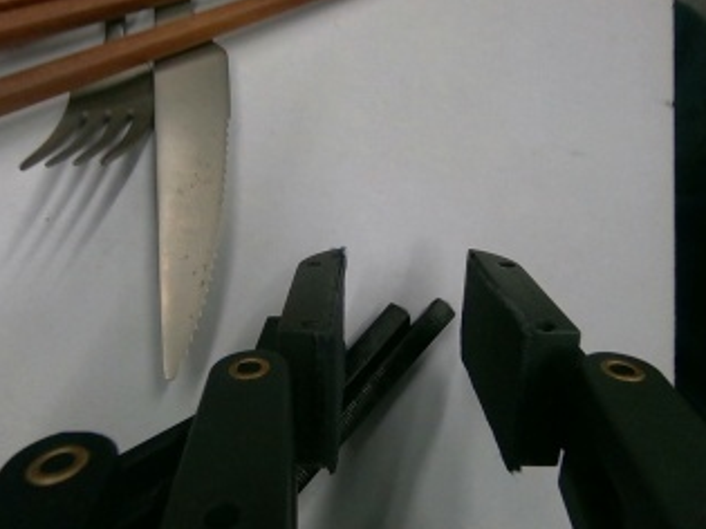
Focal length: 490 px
(1) If I pad the canvas so the serrated blade ends up centred, which side needs the extra padding, right or left?
Solution: left
(2) Laying a cloth over one half of the frame, right or left, which half leaves the serrated blade uncovered?
Solution: right
